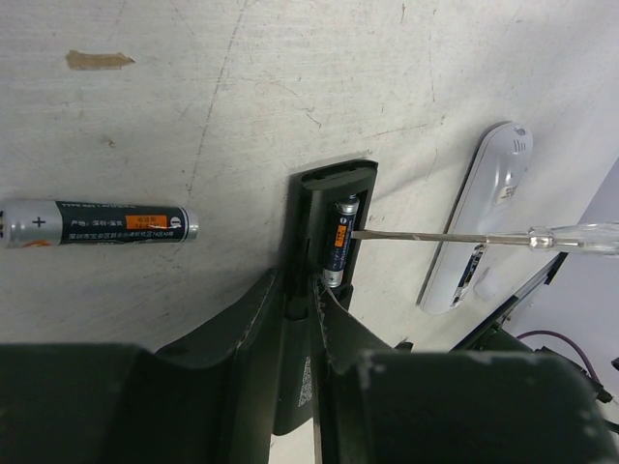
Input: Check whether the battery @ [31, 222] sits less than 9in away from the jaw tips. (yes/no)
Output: yes
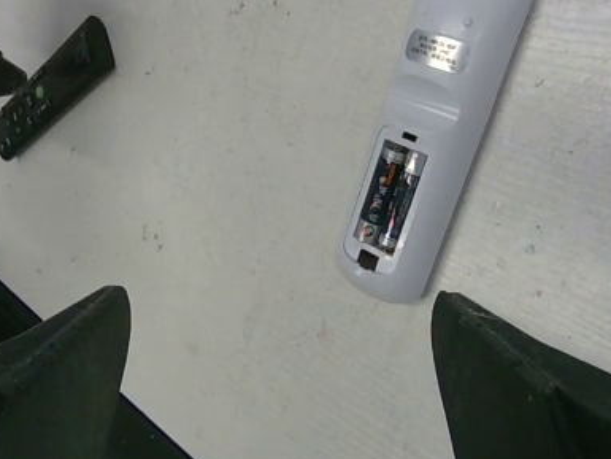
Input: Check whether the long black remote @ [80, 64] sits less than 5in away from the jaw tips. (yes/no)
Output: no
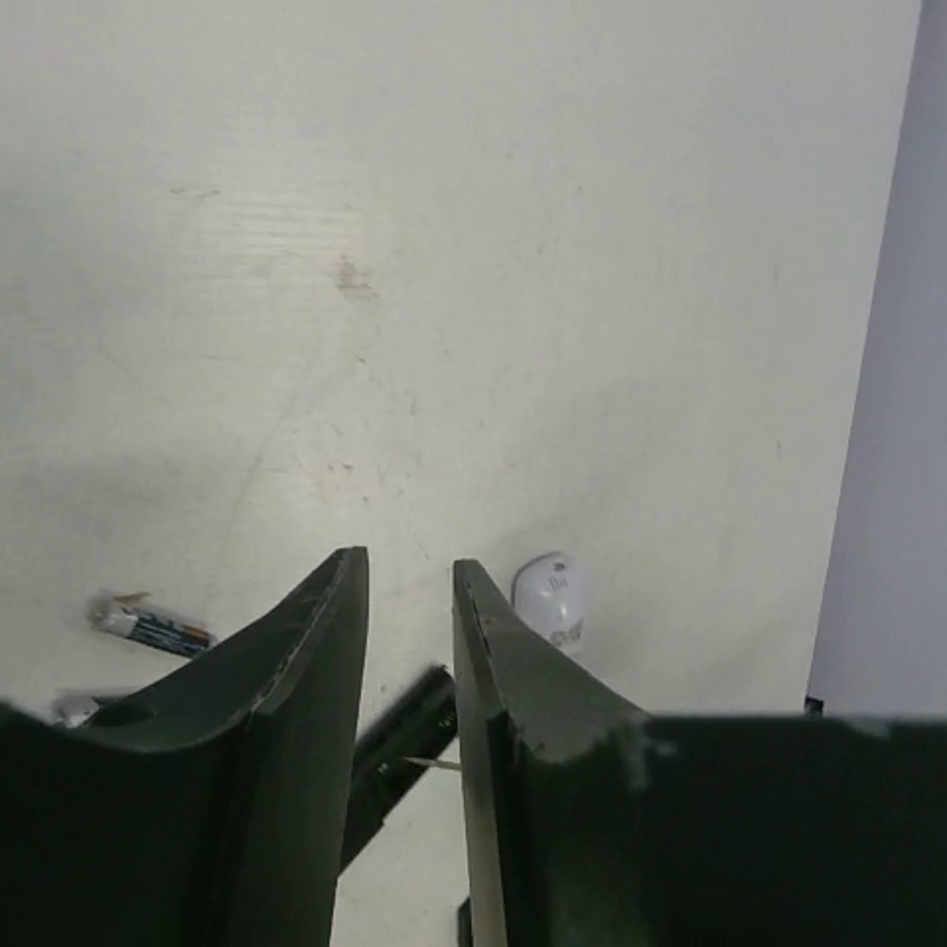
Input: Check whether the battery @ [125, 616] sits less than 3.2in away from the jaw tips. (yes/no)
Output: no
